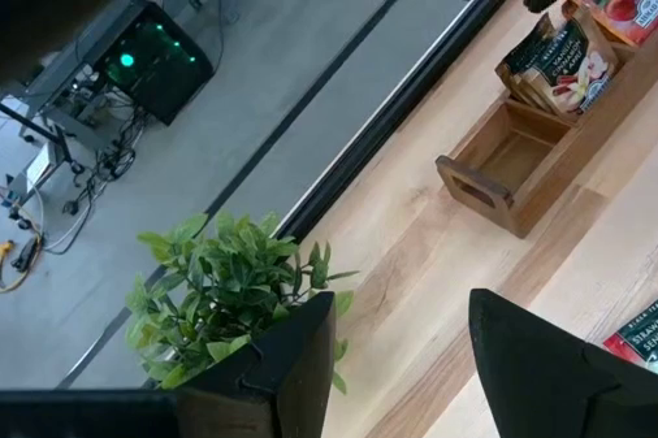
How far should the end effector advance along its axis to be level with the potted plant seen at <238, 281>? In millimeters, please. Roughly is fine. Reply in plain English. The potted plant seen at <238, 281> is 172 mm ahead.
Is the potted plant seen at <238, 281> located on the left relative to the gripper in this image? yes
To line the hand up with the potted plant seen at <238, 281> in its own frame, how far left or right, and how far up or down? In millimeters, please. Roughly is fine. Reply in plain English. Aligning the claw with the potted plant seen at <238, 281> in the tool frame takes 101 mm left and 75 mm down.
